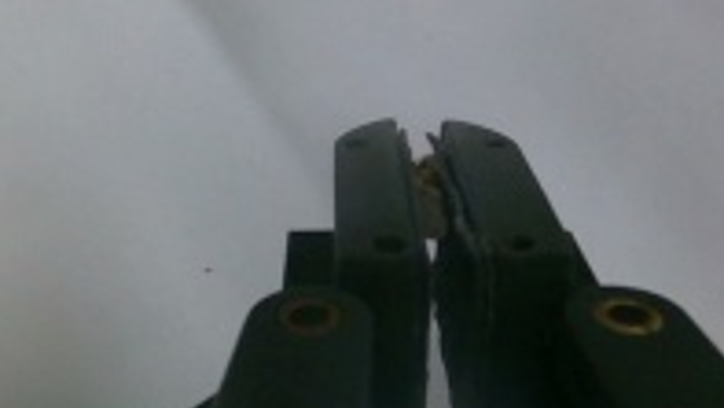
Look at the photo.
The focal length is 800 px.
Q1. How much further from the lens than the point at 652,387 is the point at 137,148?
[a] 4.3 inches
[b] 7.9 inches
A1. a

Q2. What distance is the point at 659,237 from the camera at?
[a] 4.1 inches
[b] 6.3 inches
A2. b

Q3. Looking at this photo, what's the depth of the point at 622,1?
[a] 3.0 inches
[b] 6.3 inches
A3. b

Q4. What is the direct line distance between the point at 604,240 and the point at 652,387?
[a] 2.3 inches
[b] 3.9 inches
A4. b

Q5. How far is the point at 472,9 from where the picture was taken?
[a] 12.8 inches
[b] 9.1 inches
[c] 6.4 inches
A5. c

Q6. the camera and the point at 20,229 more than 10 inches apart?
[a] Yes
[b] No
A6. b

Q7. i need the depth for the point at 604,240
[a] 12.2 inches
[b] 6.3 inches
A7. b

